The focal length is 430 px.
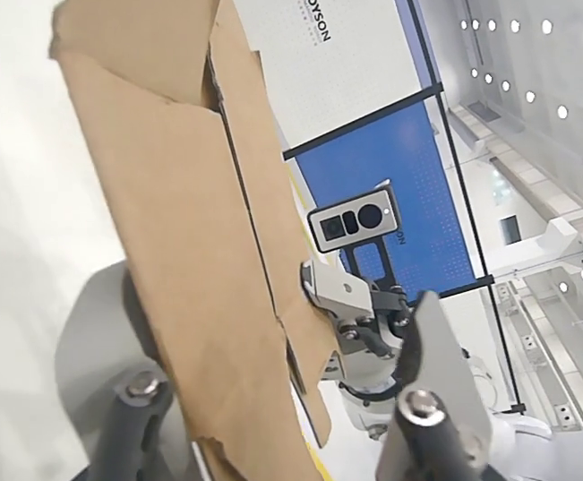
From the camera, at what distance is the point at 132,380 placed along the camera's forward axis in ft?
0.28

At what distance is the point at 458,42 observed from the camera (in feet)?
22.27

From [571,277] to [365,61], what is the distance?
4603mm

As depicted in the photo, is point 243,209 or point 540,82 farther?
point 540,82

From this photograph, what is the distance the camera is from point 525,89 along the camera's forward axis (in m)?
6.48

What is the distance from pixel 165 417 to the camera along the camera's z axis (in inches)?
3.26

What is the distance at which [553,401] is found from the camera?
5.02m

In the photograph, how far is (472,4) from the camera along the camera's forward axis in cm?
659.5

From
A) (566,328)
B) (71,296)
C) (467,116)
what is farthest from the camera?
(467,116)

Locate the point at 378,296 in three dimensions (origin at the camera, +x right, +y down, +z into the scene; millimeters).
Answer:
(49, 32, 240)

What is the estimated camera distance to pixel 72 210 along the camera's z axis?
353mm

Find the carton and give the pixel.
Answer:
[172,178]

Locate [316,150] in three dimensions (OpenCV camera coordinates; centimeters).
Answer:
(17.0, -60.7, 302.2)

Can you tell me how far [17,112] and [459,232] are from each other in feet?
9.95

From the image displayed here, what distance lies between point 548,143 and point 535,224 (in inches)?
47.01

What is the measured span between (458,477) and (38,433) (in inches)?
10.75

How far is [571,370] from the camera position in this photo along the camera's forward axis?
5.17 m

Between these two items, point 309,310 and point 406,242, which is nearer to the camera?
point 309,310
